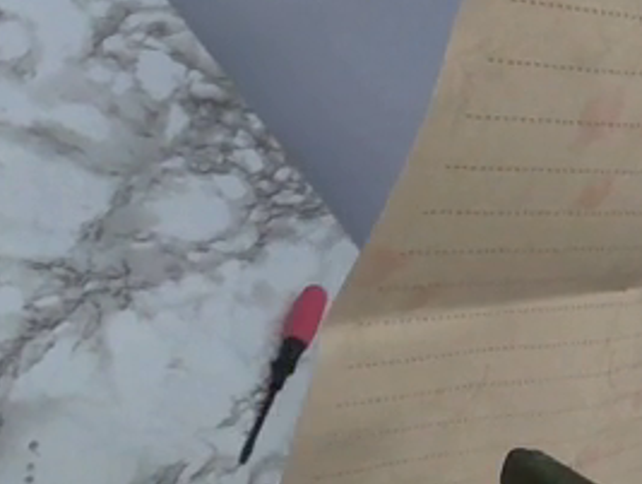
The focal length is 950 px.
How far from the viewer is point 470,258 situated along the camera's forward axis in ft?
0.50

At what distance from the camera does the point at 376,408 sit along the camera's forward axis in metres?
0.16

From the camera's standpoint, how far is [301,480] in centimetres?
16.5

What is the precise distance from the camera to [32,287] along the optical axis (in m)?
0.55

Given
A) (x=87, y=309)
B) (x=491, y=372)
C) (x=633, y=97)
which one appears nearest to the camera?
(x=633, y=97)

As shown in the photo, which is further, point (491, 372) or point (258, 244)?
point (258, 244)

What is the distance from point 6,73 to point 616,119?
54.7 cm

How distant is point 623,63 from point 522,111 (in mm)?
18

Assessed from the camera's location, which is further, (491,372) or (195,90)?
(195,90)

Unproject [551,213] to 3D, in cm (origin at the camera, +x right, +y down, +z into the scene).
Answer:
(3.7, -0.4, 15.6)

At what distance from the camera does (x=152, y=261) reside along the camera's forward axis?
2.064 feet

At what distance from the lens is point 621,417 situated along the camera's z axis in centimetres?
20.3

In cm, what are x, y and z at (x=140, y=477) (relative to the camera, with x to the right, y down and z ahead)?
(-10.5, 13.7, 53.4)

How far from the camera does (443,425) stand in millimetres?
172

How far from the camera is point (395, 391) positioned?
0.533ft

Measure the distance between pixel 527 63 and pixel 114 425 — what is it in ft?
1.48

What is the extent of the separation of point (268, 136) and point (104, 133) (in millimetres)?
172

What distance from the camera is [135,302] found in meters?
0.60

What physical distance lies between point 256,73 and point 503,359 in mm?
671

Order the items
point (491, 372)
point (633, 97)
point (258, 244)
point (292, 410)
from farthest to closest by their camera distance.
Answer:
point (258, 244)
point (292, 410)
point (491, 372)
point (633, 97)

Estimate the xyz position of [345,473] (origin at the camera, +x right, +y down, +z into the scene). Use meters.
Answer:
(0.004, 0.042, 0.167)

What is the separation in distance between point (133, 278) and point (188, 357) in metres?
0.06

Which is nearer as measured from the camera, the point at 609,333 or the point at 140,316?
the point at 609,333
